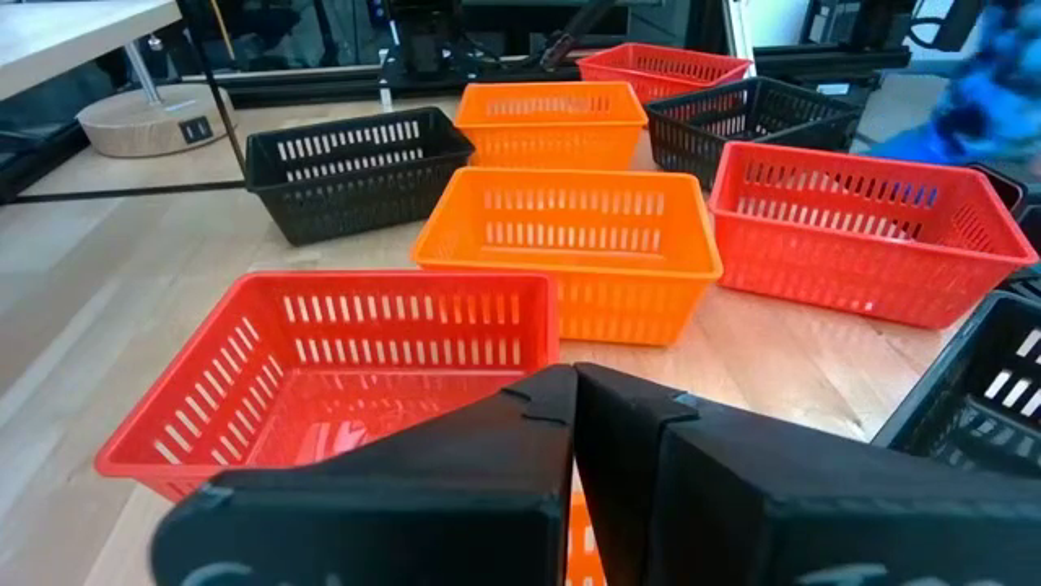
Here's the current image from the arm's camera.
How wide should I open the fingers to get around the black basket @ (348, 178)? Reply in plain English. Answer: roughly 14.5 centimetres
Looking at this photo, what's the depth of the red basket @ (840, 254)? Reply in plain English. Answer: 28.4 centimetres.
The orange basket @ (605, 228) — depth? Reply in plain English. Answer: Its depth is about 36.1 centimetres.
